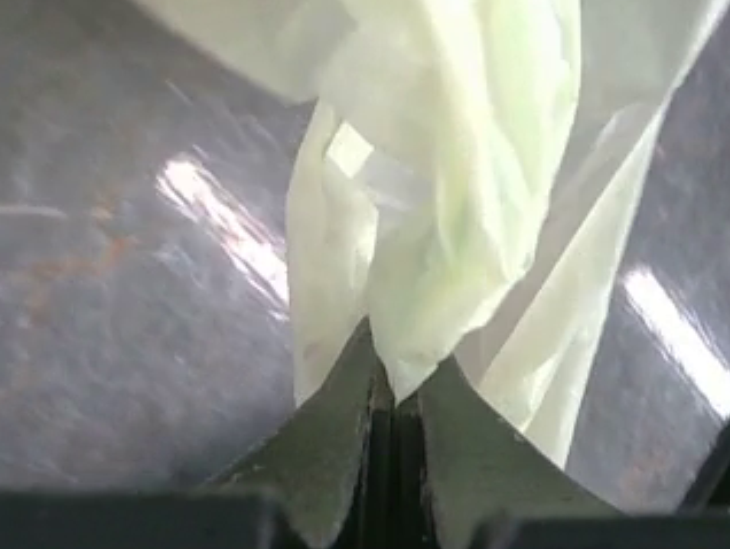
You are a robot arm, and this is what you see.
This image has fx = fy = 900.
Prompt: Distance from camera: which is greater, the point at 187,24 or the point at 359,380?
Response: point at 187,24

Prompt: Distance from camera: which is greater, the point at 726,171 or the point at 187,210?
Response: point at 726,171

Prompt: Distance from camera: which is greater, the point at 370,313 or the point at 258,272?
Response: point at 258,272

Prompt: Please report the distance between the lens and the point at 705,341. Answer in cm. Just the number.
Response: 46.0

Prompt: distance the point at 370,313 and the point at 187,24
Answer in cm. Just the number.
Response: 21.0

